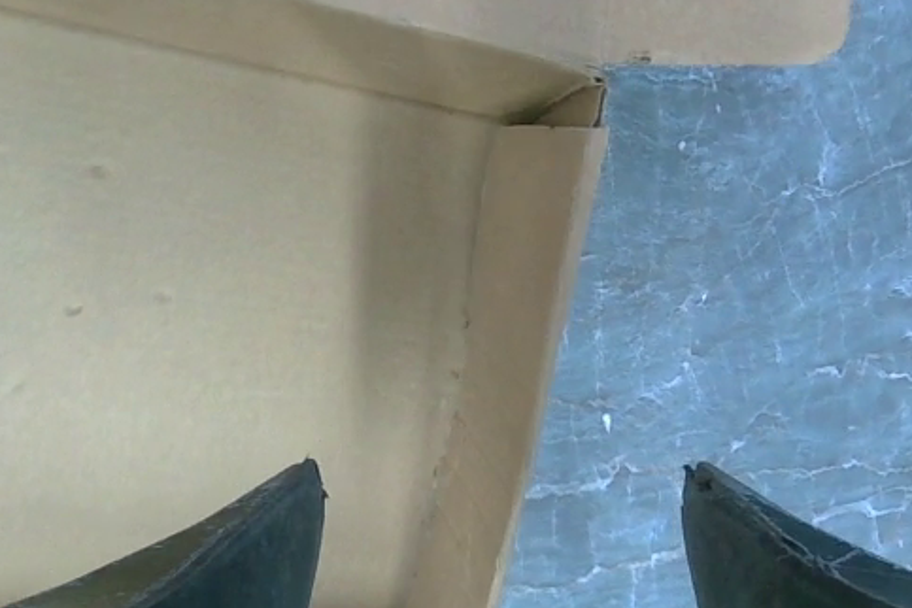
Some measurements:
Input: Should a centred tool travel towards or away from the right side of the frame to grab the lid located at column 595, row 4?
Output: towards
Input: If this photo were rotated 180 degrees, which side would the lid located at column 595, row 4 be on, right or left?
Output: left
